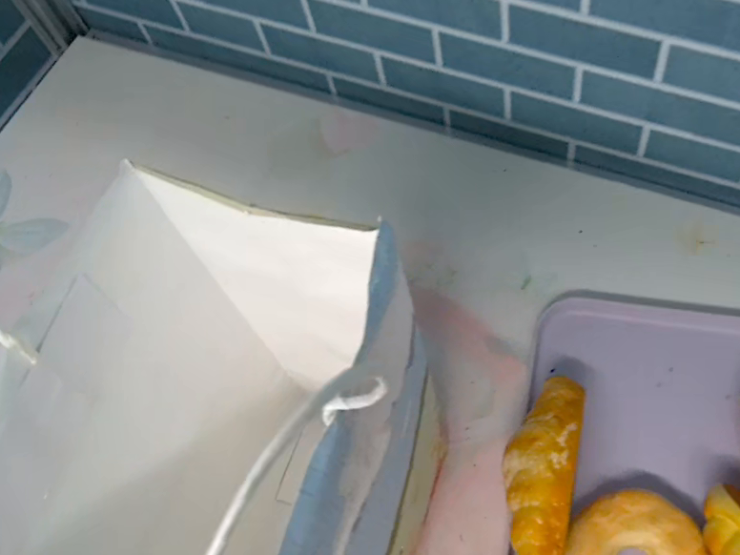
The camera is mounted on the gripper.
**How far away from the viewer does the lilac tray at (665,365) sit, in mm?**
461 mm.

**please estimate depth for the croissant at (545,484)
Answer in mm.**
371 mm.

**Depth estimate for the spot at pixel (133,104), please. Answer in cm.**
70.9 cm.

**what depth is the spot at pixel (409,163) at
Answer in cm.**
60.4 cm.

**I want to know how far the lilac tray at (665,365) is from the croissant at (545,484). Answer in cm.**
16.1 cm.

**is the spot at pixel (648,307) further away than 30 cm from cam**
Yes.

